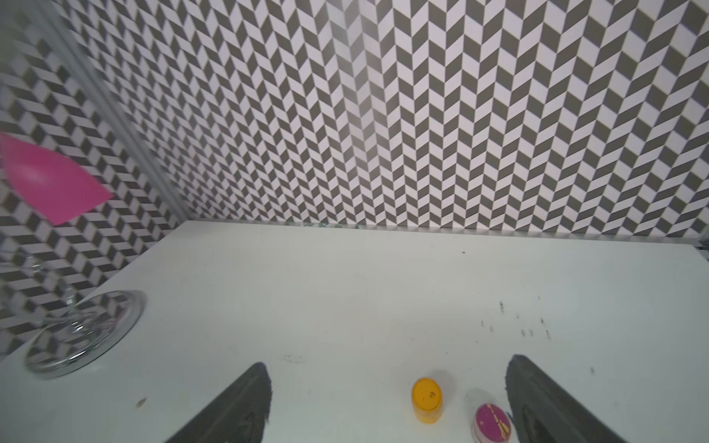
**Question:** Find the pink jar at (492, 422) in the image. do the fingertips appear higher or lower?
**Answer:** Higher.

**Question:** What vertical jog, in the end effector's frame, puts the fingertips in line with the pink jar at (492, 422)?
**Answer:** Down 7 inches.

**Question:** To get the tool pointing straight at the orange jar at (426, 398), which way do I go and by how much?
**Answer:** Right 2 inches, down 7 inches.

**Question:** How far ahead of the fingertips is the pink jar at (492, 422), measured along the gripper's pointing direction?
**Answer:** 3 inches.

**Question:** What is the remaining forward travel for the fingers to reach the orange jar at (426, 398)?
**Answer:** 4 inches.

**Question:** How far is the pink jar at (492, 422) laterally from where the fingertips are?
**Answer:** Right 4 inches.

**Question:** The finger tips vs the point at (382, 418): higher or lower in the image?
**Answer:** Higher.

